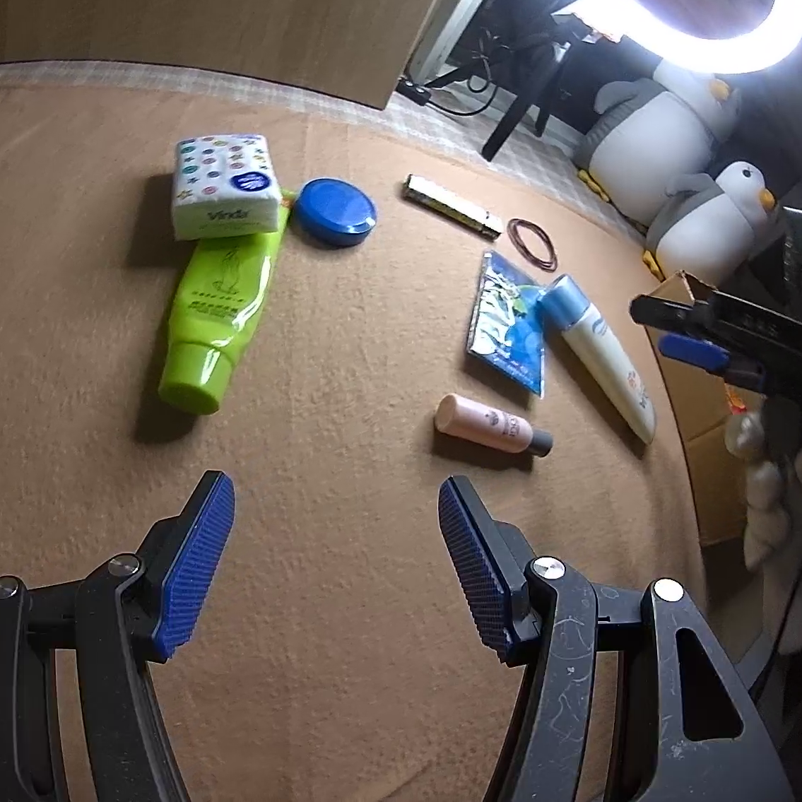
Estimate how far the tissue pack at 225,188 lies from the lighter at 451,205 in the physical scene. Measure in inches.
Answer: 7.1 inches
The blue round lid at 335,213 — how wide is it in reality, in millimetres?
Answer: 51 millimetres
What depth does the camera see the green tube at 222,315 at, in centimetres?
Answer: 18.9 centimetres
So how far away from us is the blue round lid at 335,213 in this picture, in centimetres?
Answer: 25.3 centimetres
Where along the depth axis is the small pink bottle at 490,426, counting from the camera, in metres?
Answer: 0.214 metres
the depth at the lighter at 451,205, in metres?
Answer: 0.305 metres
